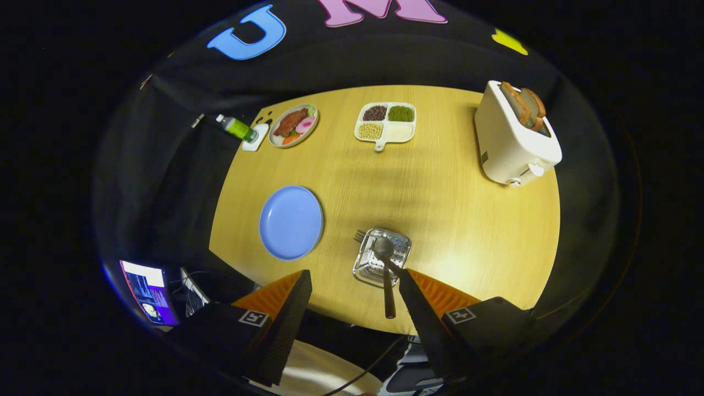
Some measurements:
1. How far is the holder @ (367, 263) from where the picture was taken?
about 33.3 centimetres
2. closer to camera: the surface at (380, 301) or the plate @ (291, 221)?
the surface at (380, 301)
3. what is distance of the surface at (465, 120) to the camera
about 35.2 centimetres
4. Could you work out the distance between the plate @ (291, 221) and the holder @ (367, 263)?
about 23.5 centimetres
5. how about the surface at (353, 319), is it farther than 20 centimetres from the camera
yes
6. Say the depth of the surface at (448, 176).
about 34.2 centimetres
7. Work out how far the surface at (448, 176) is from the surface at (388, 331).
about 41.2 centimetres
